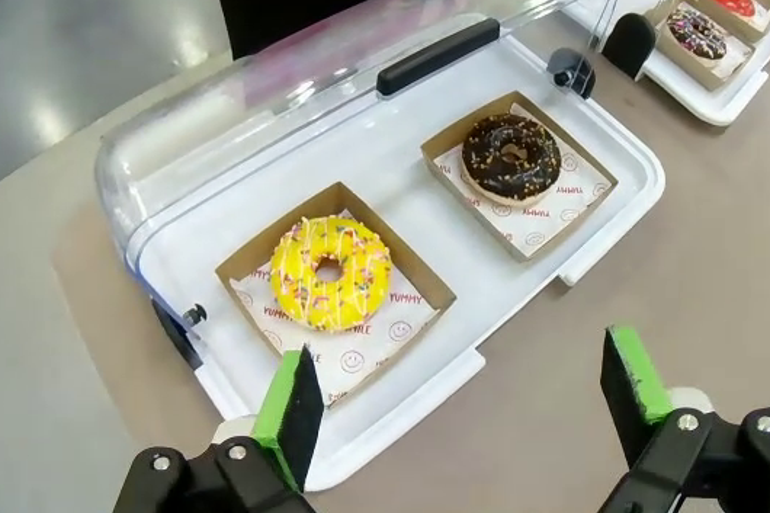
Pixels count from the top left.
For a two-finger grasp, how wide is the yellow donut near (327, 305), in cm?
About 9.3 cm, judging by the image.

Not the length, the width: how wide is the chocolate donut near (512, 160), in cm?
I'd put it at 9.1 cm.

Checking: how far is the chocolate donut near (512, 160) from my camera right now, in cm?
It's roughly 48.0 cm from the lens.

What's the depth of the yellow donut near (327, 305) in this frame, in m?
0.379 m or so.

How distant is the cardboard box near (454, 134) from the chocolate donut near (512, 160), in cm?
It's about 6.2 cm.

